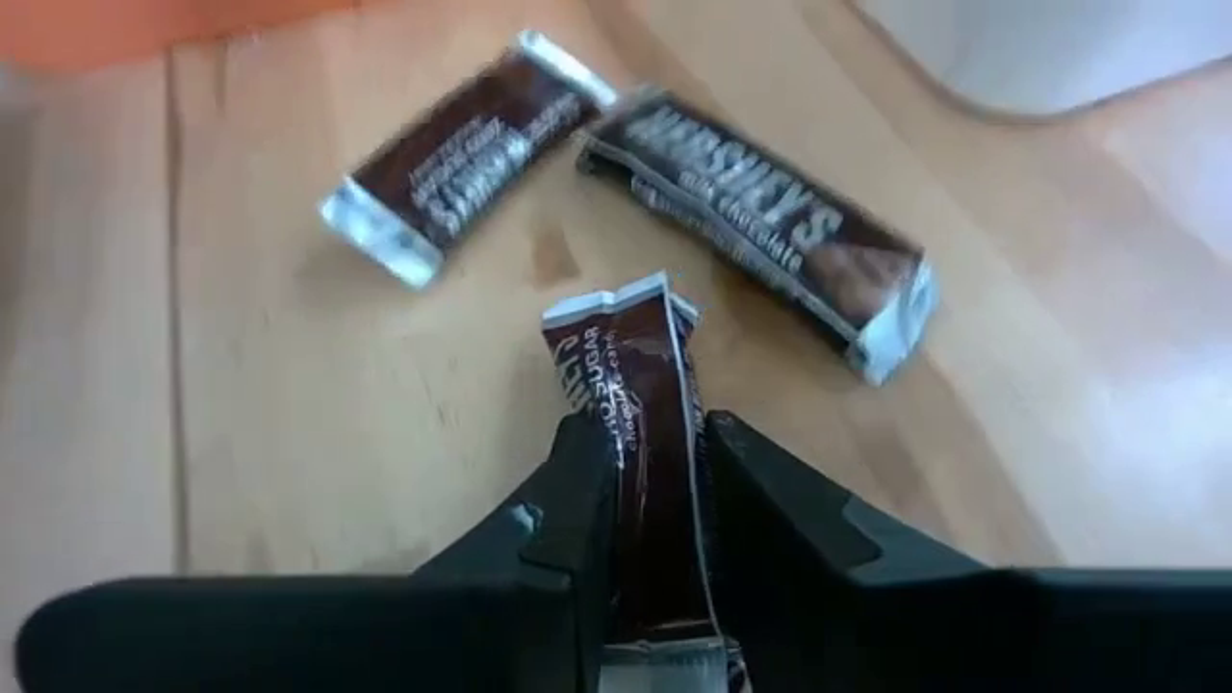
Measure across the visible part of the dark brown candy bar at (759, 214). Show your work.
True size ~ 8.5 cm
Edges: (615, 107), (920, 333)
Apparent size = sqrt((920 - 615)**2 + (333 - 107)**2) = 380 px
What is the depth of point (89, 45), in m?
0.17
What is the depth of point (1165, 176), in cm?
14.8
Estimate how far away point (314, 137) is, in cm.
16.1
